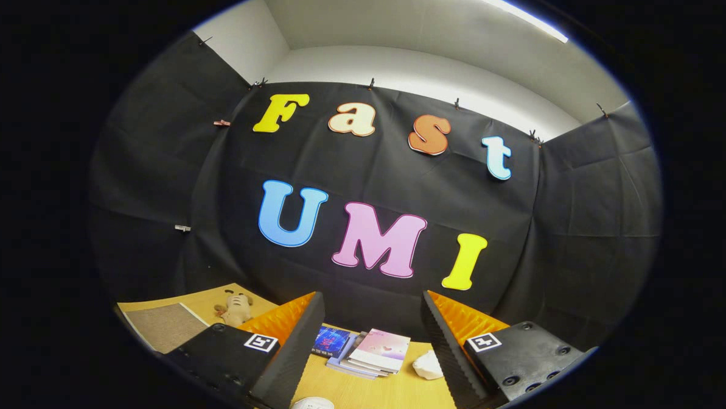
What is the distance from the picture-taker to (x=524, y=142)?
0.84 metres

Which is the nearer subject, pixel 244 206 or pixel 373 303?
pixel 373 303

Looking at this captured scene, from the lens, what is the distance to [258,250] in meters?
0.91

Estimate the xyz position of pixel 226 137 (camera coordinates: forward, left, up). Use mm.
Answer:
(1097, 980, 552)

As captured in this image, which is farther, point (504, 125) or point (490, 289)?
point (504, 125)

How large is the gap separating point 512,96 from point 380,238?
1.49 m

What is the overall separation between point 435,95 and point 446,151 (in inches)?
19.36

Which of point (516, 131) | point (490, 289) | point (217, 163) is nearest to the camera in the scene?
point (490, 289)

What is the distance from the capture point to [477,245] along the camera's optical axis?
2.563 feet

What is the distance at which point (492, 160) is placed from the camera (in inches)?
33.40

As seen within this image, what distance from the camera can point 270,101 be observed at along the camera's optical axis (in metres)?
1.13

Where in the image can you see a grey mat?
(163,327)

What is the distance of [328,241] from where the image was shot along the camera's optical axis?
85.9 cm

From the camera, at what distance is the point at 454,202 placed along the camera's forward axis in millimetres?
832

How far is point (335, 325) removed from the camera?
30.74 inches

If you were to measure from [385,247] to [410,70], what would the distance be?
4.383 feet

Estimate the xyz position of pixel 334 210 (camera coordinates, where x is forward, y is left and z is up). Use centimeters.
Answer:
(88.5, 12.8, -3.0)

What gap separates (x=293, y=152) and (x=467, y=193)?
905 mm

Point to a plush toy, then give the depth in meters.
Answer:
[235,309], 0.540 meters
